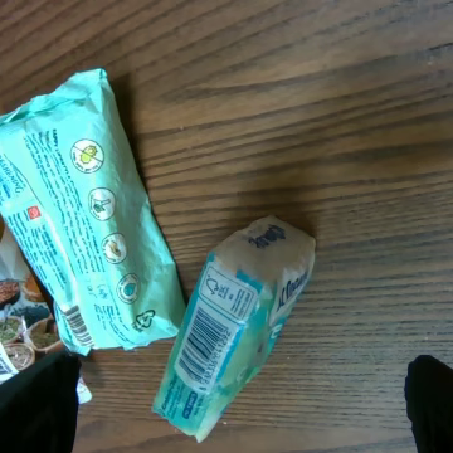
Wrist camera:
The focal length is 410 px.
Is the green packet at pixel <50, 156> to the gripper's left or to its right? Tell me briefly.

Hmm, left.

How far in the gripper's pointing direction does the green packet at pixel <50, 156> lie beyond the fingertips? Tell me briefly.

Around 85 millimeters to go.

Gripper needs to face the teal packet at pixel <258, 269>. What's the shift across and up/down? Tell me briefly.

Slide 2 millimeters right and 8 millimeters up.

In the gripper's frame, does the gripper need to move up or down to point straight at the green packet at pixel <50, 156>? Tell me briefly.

The gripper should go up.

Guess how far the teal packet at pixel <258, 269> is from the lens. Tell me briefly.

Looks like 123 millimeters.

